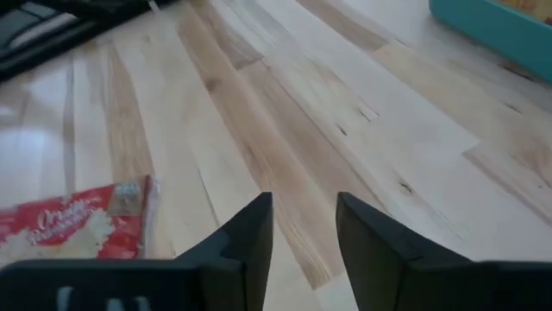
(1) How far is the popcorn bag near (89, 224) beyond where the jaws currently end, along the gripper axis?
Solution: 11.6 cm
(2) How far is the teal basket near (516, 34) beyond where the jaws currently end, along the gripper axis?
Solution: 16.7 cm
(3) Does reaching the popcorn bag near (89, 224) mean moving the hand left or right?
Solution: left
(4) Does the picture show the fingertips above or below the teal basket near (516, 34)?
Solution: below
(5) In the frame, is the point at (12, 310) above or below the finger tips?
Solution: below
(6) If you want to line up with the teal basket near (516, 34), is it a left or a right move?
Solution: right
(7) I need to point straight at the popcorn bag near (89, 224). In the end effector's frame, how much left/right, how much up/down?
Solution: left: 18.1 cm and down: 8.7 cm
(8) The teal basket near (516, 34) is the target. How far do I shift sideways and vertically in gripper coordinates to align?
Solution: right: 19.3 cm and up: 7.0 cm
